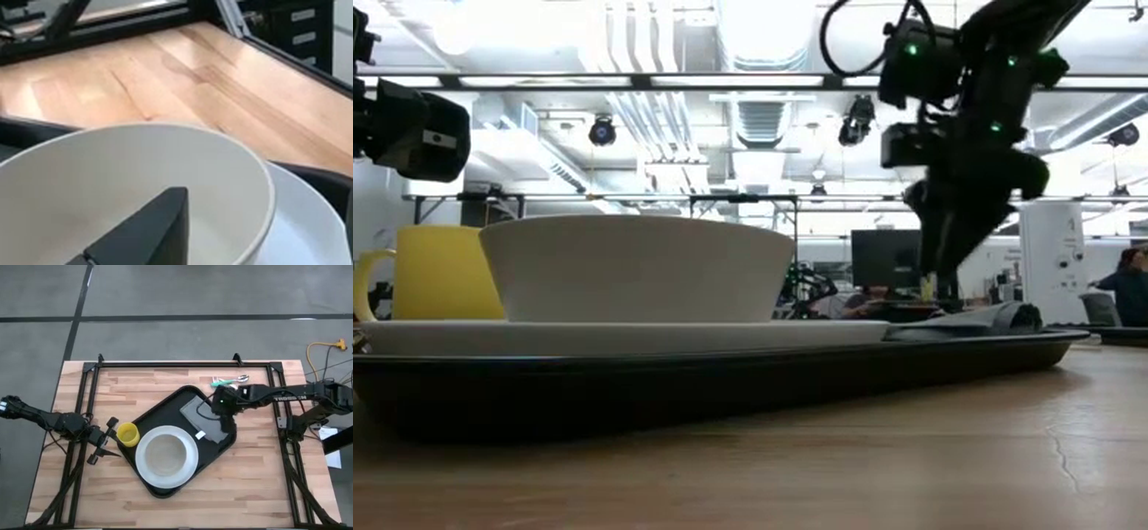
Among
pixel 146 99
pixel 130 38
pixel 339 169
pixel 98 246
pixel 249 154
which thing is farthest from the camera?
pixel 130 38

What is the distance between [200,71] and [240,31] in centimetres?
12.4

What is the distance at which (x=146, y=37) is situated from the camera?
73.1 cm

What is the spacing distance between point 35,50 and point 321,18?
0.454 metres

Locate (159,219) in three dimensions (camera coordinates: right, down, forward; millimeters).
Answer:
(-3, 15, 89)

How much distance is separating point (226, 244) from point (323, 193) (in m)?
0.087

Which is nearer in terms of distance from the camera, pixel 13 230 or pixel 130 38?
pixel 13 230

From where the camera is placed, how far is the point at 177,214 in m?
0.091

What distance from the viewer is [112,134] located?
0.342 metres

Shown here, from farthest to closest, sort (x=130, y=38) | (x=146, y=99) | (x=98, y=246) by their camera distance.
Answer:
(x=130, y=38) → (x=146, y=99) → (x=98, y=246)

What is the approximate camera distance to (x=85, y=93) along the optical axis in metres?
0.588

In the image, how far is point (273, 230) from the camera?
319 millimetres

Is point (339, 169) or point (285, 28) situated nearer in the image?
point (339, 169)

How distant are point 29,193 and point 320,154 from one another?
23.2cm

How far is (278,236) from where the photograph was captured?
1.025ft

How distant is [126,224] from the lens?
8.8 centimetres

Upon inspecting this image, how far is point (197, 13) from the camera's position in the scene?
0.758 metres

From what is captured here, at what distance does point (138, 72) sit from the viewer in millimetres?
623

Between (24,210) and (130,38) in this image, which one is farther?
(130,38)

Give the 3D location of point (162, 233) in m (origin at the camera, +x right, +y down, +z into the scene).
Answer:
(-0.002, 0.016, 0.082)

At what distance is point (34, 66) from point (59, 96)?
111 mm

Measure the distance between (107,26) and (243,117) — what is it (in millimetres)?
317

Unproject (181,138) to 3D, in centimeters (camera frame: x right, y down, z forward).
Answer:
(0.4, 0.4, 33.3)
